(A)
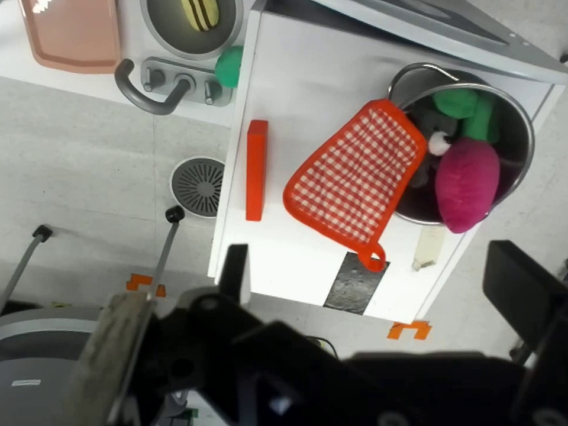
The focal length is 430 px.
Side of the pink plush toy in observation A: right.
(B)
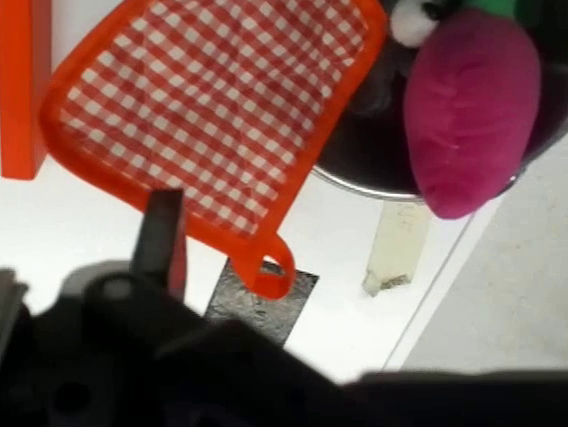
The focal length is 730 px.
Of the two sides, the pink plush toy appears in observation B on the right.
